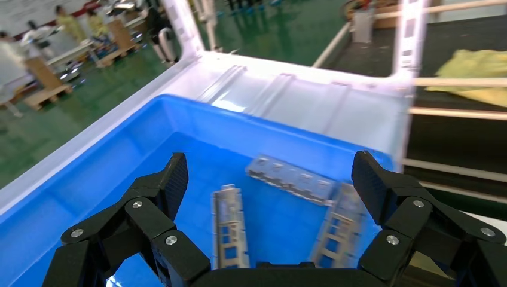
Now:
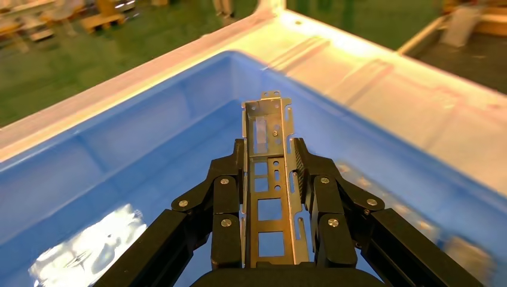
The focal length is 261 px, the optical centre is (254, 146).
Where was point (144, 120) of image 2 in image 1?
[100, 166]
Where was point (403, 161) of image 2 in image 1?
[295, 141]
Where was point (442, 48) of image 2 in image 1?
[355, 46]
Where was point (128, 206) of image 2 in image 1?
hidden
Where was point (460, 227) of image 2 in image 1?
[345, 175]
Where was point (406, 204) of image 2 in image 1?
[310, 171]
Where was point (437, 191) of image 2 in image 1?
[321, 155]
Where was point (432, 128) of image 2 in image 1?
[330, 113]
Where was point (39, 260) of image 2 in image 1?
out of view
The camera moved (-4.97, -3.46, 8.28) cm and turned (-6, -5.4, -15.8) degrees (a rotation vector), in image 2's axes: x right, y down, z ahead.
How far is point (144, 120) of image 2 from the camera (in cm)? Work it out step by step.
Match in image 1: (100, 166)
Lens distortion: small
Without the rotation = (100, 166) rotated by (6, 5.4, 15.8) degrees = (135, 101)
Parallax in y = 101 - 120 = -19 px
Pixels from centre = 101 - 146 = -45 px
Depth = (focal length * move down - pixels from centre * move ahead) / parallax = (261 * (-3.46) - (-45) * 8.28) / (-19) = (-903.06 - (-372.6)) / (-19) = -530.46 / (-19) = 27.9 cm
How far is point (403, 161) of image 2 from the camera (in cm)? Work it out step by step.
Match in image 1: (295, 141)
Lens distortion: small
Without the rotation = (295, 141) rotated by (6, 5.4, 15.8) degrees = (324, 129)
Parallax in x = 324 - 403 = -79 px
Pixels from centre = 324 - 254 = 70 px
Depth = (focal length * move right - pixels from centre * move ahead) / parallax = (261 * (-4.97) - 70 * 8.28) / (-79) = (-1297.17 - 579.6) / (-79) = -1876.77 / (-79) = 23.8 cm
